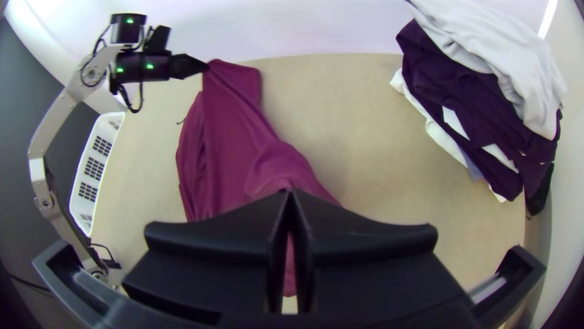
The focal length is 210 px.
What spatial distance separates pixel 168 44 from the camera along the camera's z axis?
1.972ft

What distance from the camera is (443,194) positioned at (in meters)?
0.27

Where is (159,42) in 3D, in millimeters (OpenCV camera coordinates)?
(-231, -170, 281)

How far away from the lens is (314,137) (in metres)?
0.38

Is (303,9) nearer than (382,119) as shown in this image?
No

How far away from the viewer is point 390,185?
0.31 metres

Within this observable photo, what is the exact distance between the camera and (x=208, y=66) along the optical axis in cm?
37.1

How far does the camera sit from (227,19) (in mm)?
505

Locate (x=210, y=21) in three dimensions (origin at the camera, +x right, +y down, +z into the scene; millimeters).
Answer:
(-244, -351, 512)

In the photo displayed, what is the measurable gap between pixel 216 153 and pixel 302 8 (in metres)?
0.40

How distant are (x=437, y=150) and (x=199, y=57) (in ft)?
2.47

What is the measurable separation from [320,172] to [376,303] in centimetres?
32.7

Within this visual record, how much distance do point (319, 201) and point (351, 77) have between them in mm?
394

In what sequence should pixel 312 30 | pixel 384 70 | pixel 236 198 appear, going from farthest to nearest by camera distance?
pixel 312 30
pixel 384 70
pixel 236 198

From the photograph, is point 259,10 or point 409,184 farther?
point 259,10

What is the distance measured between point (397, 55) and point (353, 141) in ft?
0.82

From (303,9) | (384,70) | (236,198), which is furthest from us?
(303,9)

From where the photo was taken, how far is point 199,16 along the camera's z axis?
499 mm

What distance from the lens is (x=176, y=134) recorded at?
48.7 centimetres

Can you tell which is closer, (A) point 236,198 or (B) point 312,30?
(A) point 236,198

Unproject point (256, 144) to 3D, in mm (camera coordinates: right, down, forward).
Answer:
(-64, 8, 365)

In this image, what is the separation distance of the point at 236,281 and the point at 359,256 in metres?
0.03

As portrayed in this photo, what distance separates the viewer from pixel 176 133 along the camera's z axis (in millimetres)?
489
